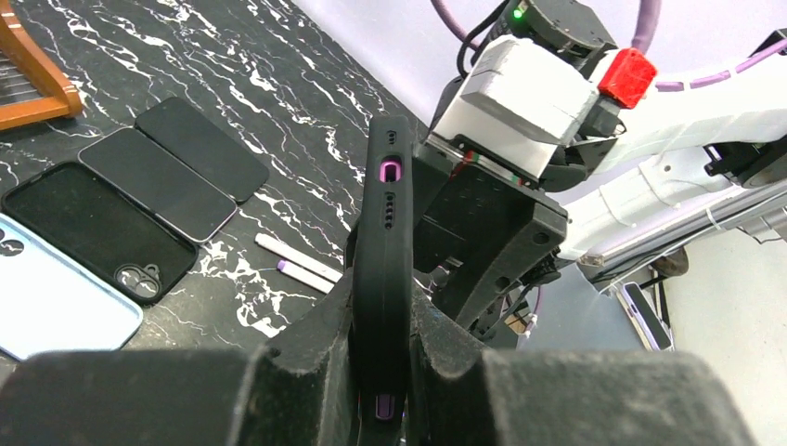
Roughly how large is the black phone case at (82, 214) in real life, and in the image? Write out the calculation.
True size ≈ 15.3 cm
Edges: (30, 179), (177, 280)
Size in the image = √((177 - 30)² + (280 - 179)²) = 178 px
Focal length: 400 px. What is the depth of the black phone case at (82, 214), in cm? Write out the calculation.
Distance = focal length × true size / size in the image = 400 × 15.3 / 178 = 34.4 cm
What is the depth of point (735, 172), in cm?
38.3
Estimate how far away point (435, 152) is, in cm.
18.9
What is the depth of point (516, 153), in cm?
19.6
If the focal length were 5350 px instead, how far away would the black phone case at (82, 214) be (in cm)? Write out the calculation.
Distance = focal length × true size / size in the image = 5350 × 15.3 / 178 = 459.9 cm
